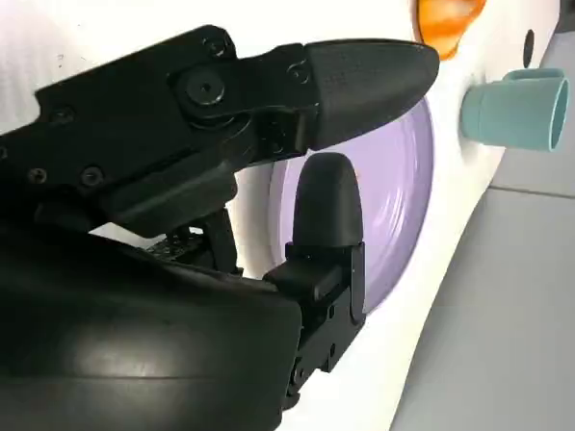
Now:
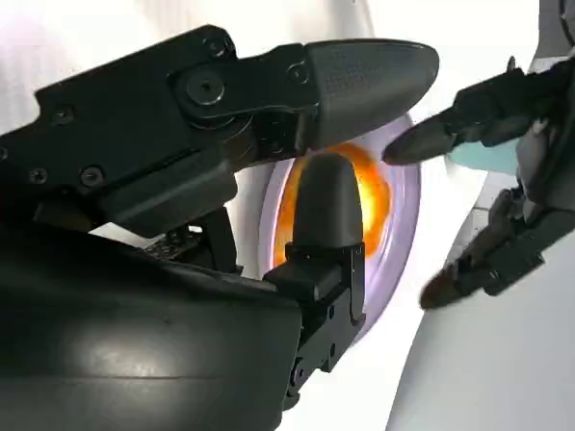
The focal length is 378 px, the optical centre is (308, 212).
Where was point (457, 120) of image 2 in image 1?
moved
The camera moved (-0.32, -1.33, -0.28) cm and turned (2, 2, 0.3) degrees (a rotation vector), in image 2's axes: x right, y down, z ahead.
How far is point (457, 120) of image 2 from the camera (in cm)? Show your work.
Same point in image 1: it moved, so can't triangulate
Depth by eye ≈ 19.9 cm
